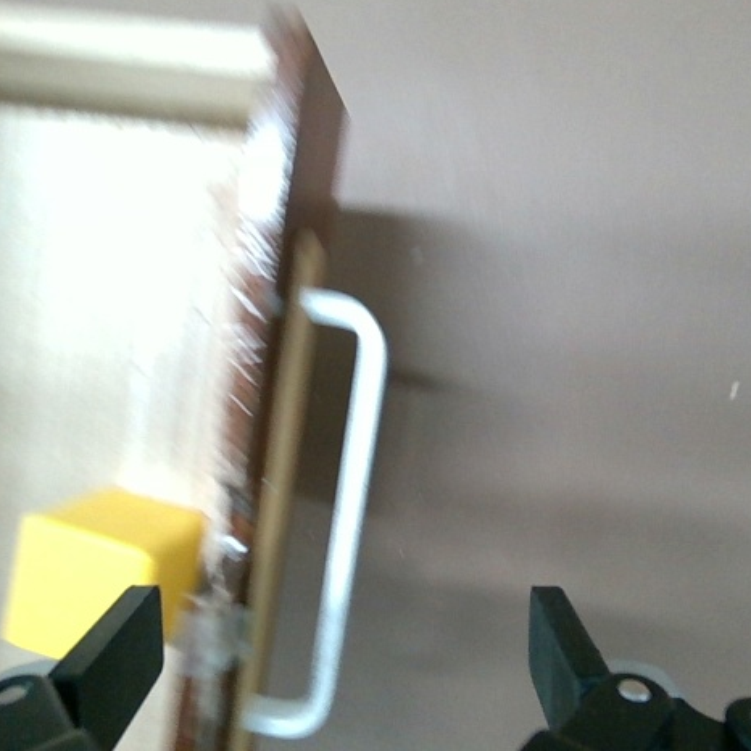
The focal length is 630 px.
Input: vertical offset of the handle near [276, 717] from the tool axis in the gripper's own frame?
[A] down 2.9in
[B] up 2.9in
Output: A
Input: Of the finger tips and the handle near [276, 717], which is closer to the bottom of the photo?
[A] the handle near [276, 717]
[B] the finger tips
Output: A
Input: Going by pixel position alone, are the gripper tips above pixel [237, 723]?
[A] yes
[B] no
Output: A
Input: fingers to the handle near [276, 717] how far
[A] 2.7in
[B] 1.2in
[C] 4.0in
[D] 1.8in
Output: C
